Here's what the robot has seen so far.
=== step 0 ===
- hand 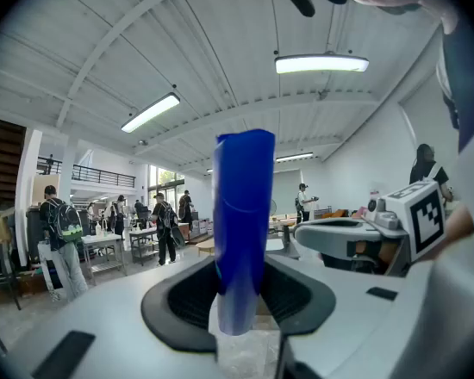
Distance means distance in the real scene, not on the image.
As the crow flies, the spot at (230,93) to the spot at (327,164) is 4.81 m.
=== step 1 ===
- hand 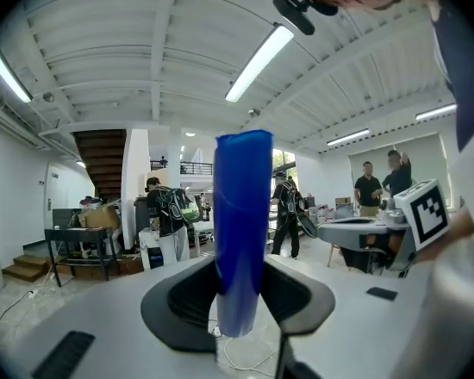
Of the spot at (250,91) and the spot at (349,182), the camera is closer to the spot at (250,91).
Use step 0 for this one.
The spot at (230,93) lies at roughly 1.78 m from the camera.
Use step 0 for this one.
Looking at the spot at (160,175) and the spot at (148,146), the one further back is the spot at (160,175).
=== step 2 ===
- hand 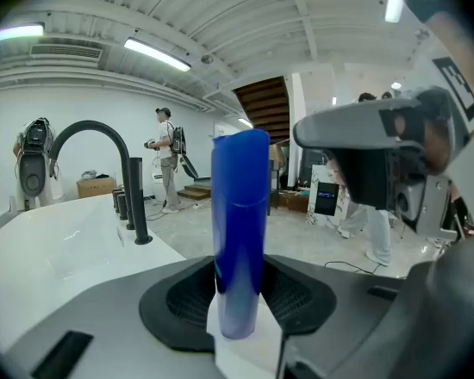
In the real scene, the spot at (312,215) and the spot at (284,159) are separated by 1.29 m, point to point.
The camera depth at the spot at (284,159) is 2.50 m.
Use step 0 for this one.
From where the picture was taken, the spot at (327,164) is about 4.67 m away.
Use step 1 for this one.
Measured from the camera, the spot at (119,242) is 1.88 m away.
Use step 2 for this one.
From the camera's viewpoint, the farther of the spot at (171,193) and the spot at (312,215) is the spot at (171,193).
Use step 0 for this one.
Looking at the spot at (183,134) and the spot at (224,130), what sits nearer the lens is the spot at (183,134).
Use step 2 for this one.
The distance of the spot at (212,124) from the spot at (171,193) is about 3.24 m.
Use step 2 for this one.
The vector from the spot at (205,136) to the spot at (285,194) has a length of 3.23 m.
